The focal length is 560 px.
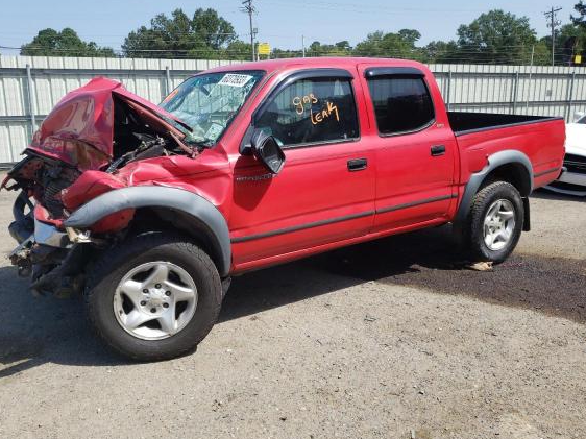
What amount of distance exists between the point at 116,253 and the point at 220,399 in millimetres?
1070

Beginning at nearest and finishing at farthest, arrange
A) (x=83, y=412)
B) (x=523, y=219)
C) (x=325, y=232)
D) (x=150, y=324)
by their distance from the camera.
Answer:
(x=83, y=412), (x=150, y=324), (x=325, y=232), (x=523, y=219)

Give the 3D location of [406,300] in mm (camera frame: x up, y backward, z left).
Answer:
(-666, -4623, -926)

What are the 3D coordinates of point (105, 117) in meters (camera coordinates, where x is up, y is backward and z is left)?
(0.66, -3.60, 1.21)

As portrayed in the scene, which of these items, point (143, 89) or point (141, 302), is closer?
point (141, 302)

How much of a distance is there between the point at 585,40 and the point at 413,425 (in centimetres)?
5669

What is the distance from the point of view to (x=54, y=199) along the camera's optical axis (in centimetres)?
395

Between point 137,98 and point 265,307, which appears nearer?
point 137,98

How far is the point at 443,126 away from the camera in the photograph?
494 centimetres

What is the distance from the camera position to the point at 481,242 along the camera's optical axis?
17.3ft

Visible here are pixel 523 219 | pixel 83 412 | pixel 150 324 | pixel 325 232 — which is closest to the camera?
pixel 83 412

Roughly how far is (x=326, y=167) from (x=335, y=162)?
0.09 meters

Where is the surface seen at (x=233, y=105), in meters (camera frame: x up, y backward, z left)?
(0.82, -4.03, 0.43)

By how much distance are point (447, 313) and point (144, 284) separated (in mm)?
2320

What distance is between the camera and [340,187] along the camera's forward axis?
422cm

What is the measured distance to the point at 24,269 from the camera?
143 inches

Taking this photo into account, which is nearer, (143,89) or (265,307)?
(265,307)

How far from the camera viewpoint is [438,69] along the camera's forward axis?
54.0ft

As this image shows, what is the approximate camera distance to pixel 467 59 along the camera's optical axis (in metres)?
75.2

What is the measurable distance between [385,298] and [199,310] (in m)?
1.73

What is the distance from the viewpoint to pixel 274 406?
3089mm

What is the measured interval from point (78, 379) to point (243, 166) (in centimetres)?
168

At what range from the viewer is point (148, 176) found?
3464 millimetres
